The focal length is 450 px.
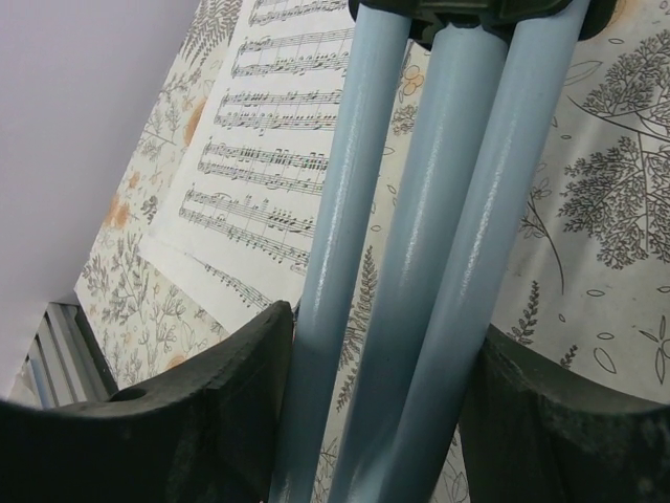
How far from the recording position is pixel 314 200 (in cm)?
26.7

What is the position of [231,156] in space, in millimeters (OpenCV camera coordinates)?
(-77, -72, 351)

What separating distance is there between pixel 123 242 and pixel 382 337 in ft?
1.328

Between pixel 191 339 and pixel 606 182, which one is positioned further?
pixel 191 339

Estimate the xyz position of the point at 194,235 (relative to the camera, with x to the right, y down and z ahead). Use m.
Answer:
(-0.108, -0.012, 0.359)

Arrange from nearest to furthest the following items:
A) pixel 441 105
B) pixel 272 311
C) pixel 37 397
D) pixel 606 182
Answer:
pixel 441 105, pixel 272 311, pixel 606 182, pixel 37 397

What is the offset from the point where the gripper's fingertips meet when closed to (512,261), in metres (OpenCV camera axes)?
(0.060, -0.016, 0.030)

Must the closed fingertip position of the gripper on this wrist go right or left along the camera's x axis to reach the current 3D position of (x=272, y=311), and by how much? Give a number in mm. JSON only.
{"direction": "left", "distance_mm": 30}

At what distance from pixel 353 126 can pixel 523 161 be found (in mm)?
41

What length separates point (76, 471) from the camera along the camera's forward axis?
4.9 centimetres

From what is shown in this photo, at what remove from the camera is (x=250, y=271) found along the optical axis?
0.972 feet

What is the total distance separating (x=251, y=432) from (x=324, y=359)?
0.028 meters

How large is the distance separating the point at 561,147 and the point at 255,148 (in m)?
0.218

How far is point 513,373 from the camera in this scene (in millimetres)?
83

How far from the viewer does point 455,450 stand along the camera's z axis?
175 millimetres

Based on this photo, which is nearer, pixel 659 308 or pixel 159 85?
pixel 659 308

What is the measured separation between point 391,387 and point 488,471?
0.031m

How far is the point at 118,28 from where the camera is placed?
1.617ft

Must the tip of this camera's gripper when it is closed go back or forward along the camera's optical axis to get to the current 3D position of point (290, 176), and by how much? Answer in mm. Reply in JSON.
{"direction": "forward", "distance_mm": 144}

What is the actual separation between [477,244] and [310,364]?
0.175 ft

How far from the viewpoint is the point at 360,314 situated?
8.94 inches

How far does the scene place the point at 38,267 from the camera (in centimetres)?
53.5

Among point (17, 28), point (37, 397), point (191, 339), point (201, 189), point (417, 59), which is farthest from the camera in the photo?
point (37, 397)

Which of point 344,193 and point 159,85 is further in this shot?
point 159,85

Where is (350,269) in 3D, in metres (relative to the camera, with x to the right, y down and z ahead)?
(0.004, 0.005, 0.117)

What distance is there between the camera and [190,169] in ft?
1.281

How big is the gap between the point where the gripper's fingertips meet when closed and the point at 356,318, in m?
0.081
